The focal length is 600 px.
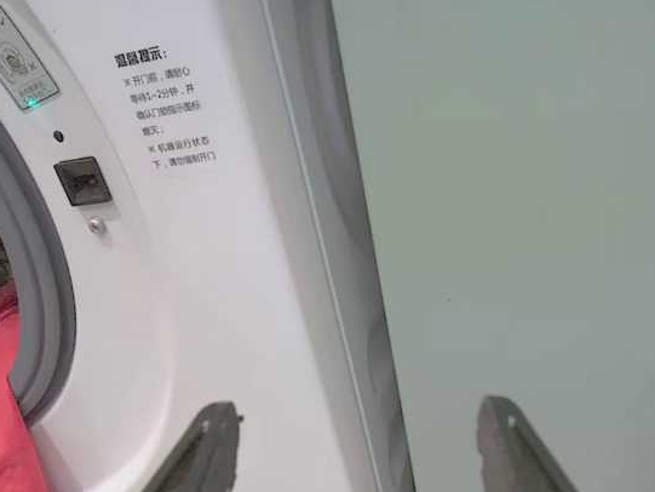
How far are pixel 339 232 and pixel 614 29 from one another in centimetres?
14.1

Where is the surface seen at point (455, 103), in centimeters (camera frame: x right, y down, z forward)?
(5.0, -5.4, 23.7)

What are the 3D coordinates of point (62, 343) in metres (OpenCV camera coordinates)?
(-0.159, 0.059, 0.357)

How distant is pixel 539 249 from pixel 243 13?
0.504ft

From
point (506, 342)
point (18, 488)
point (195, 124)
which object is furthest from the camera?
point (18, 488)

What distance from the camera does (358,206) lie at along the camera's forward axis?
0.273 m

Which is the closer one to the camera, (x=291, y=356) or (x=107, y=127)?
(x=107, y=127)

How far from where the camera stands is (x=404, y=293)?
279 millimetres

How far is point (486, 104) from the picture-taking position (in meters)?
0.235

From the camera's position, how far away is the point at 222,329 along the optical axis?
300 millimetres

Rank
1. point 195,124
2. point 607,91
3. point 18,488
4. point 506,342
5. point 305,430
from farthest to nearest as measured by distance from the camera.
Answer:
point 18,488 → point 305,430 → point 506,342 → point 195,124 → point 607,91

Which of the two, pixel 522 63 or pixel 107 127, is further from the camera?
pixel 107 127

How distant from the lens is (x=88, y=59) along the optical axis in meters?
0.247

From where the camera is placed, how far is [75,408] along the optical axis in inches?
15.05

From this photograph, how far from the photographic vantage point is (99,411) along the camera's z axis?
0.378m

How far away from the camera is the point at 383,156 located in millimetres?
252

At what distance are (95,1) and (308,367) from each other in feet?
0.607

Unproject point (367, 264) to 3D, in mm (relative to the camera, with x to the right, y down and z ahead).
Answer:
(21, 11, 305)

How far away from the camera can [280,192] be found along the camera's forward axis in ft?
0.868

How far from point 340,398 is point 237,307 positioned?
3.09 inches

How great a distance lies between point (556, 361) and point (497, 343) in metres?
0.031

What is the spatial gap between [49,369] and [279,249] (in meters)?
0.191
